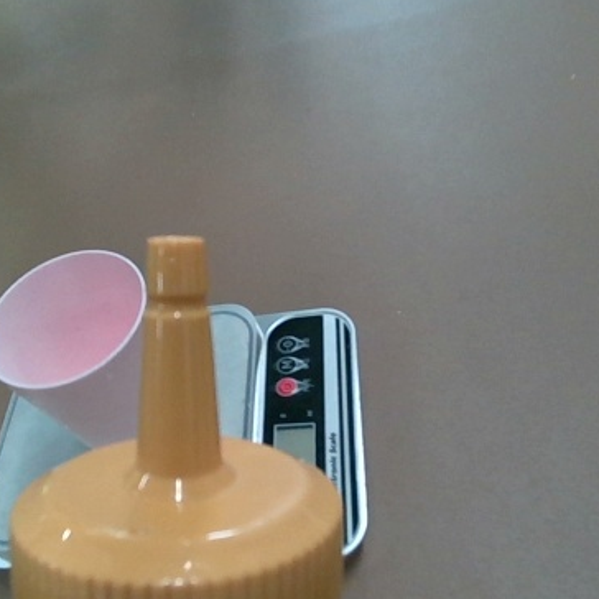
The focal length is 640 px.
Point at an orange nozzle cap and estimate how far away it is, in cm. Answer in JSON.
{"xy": [176, 553], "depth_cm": 8.2}
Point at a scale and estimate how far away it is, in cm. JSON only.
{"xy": [310, 420], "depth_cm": 33.3}
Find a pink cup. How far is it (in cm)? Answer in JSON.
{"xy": [65, 339], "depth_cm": 31.8}
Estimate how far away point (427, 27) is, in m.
0.565
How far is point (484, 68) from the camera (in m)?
0.509
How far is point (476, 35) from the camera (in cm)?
53.8
